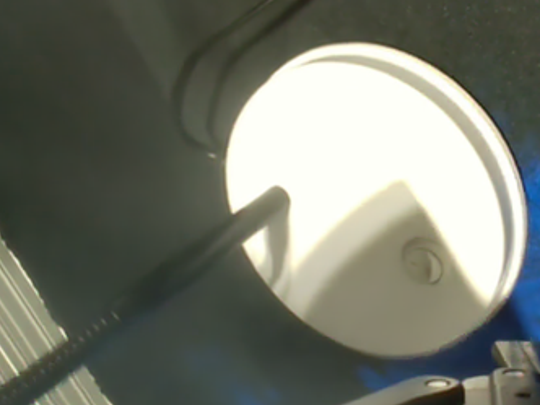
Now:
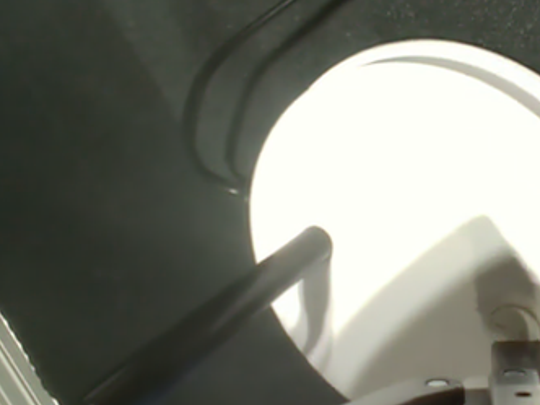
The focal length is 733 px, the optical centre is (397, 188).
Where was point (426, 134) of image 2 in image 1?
[359, 117]
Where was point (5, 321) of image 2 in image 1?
[17, 261]
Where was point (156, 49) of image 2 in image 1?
[149, 38]
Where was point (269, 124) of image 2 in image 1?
[240, 104]
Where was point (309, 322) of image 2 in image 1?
[273, 260]
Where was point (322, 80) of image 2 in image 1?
[282, 71]
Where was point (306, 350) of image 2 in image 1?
[271, 282]
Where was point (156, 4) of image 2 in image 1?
[149, 2]
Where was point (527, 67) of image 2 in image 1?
[436, 67]
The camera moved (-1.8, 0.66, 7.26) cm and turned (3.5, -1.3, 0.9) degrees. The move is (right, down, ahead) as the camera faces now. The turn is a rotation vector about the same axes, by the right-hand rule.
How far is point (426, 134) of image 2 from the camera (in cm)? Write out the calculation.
Same point in image 1: (359, 117)
Lens distortion: small
Without the rotation = (359, 117) rotated by (-3.5, 1.3, -0.9) degrees = (375, 163)
Parallax in x = 375 - 426 = -51 px
Pixels from centre = 375 - 397 = -22 px
Depth = (focal length × move right - pixels from centre × move ahead) / parallax = (733 × (-1.8) - (-22) × 7.26) / (-51) = (-1319.4 - (-159.72)) / (-51) = -1159.68 / (-51) = 22.7 cm
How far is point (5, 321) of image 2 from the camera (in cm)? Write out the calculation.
Same point in image 1: (17, 261)
Lens distortion: small
Without the rotation = (17, 261) rotated by (-3.5, 1.3, -0.9) degrees = (36, 311)
Parallax in x = 36 - 5 = 31 px
Pixels from centre = 36 - 397 = -361 px
Depth = (focal length × move right - pixels from centre × move ahead) / parallax = (733 × (-1.8) - (-361) × 7.26) / 31 = (-1319.4 - (-2620.86)) / 31 = 1301.46 / 31 = 42.0 cm
